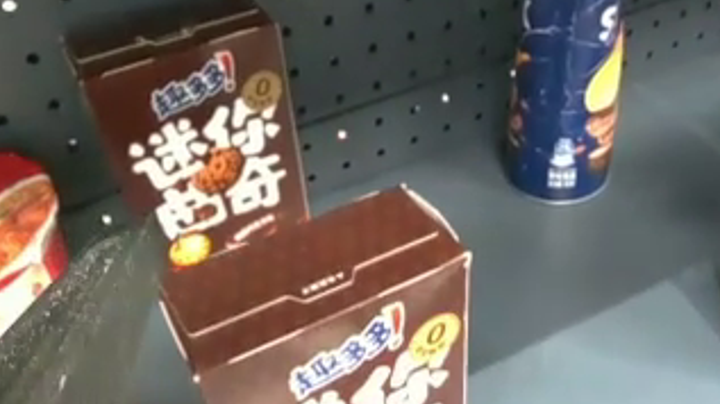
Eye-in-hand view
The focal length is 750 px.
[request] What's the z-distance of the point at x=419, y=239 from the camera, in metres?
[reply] Depth: 0.229 metres.
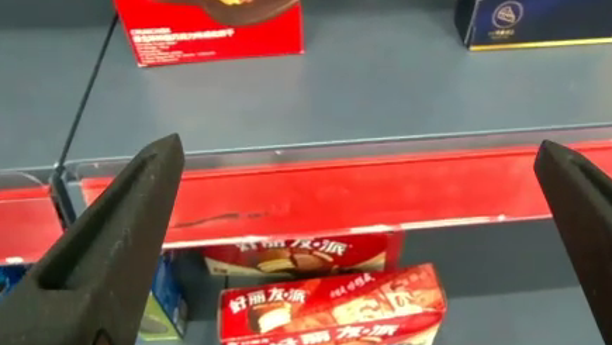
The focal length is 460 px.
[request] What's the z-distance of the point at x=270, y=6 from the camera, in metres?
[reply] Depth: 0.254 metres.
